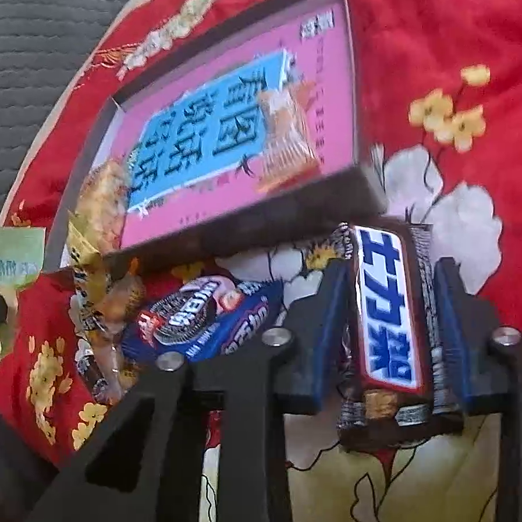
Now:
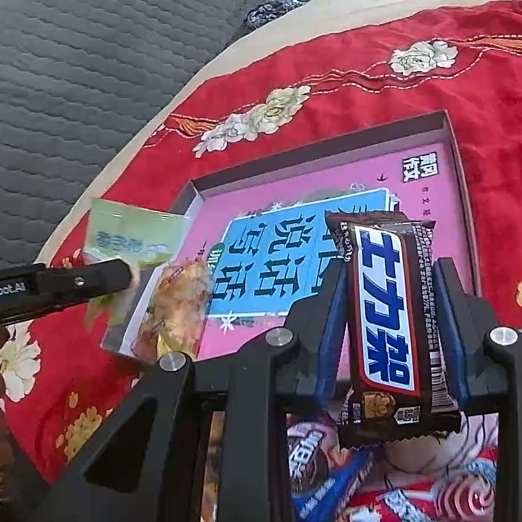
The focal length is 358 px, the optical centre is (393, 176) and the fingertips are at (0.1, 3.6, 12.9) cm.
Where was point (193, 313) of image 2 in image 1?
[111, 208]
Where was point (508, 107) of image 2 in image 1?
out of view
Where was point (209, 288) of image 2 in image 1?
[127, 183]
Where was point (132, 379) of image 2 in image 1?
[73, 296]
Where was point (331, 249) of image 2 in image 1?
[231, 113]
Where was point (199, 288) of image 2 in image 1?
[115, 183]
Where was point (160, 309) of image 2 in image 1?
[83, 212]
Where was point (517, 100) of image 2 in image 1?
out of view
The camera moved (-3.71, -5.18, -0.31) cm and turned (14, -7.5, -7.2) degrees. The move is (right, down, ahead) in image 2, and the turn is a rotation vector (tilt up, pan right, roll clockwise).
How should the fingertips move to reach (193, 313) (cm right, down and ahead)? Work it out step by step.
In image 1: (111, 208)
Lens distortion: too large to triangulate
Depth by eye ≈ 22.5 cm
Right of the camera ≈ -15.0 cm
Down from the camera ≈ 10.4 cm
From the fingertips = (right, down, depth) - fingertips = (-15.0, 10.4, 22.5) - (0.1, 3.6, 12.9) = (-15.1, 6.8, 9.6) cm
Would the fingertips close on that exact spot? no
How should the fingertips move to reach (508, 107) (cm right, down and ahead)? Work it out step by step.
In image 1: out of view, so can't triangulate
Depth by eye ≈ 32.4 cm
Right of the camera ≈ 11.0 cm
Down from the camera ≈ -6.5 cm
From the fingertips = (right, down, depth) - fingertips = (11.0, -6.5, 32.4) - (0.1, 3.6, 12.9) = (10.9, -10.1, 19.5) cm
Would the fingertips close on that exact spot? no
